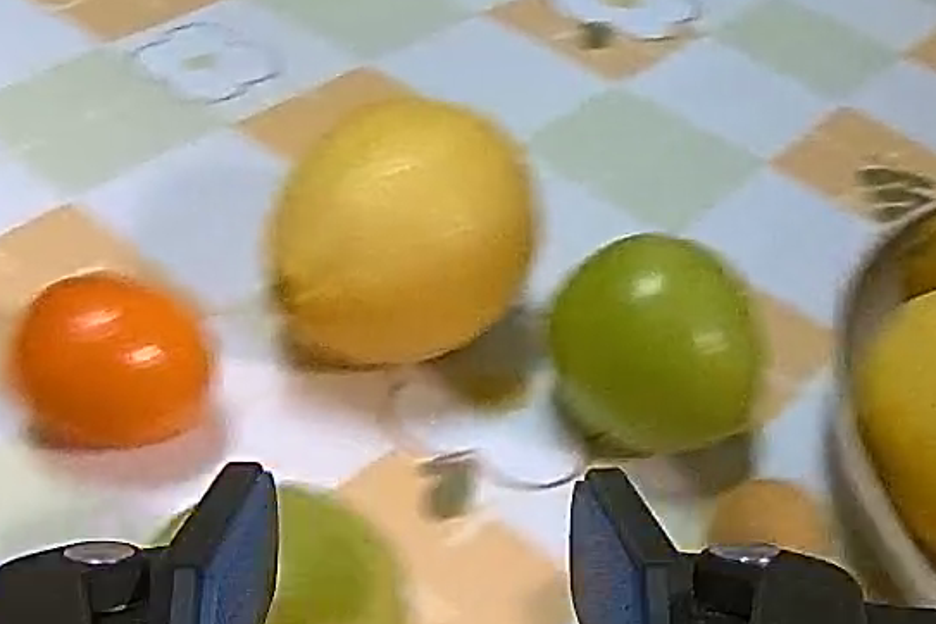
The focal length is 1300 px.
Suppose the image is mirrored across its vertical midline. Is the green apple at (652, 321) then right or left of centre?
left

Assuming x increases rightward, does the green apple have a smaller x-coordinate than the image's centre pixel?
no

